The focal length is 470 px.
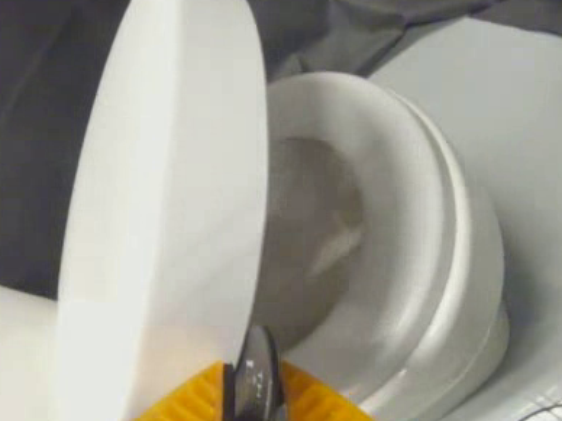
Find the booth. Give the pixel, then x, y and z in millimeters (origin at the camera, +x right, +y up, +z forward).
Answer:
(2, 16), at (-480, 380, 634)

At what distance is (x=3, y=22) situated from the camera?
2.110 feet

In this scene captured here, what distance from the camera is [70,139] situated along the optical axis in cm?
86.7

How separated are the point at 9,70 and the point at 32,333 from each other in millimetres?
556

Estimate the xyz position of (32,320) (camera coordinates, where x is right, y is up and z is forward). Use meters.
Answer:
(-0.302, -0.162, 0.503)

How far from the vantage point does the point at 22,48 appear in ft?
2.283

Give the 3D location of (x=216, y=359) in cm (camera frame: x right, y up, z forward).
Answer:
(-2.0, -5.5, 14.2)

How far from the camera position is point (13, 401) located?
39.5 centimetres

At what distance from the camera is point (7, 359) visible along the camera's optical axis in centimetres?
43.7

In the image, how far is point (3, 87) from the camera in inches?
28.70

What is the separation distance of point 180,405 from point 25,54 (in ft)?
2.711

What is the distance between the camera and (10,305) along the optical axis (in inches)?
19.71

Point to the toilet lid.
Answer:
(161,219)

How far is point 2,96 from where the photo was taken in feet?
2.428
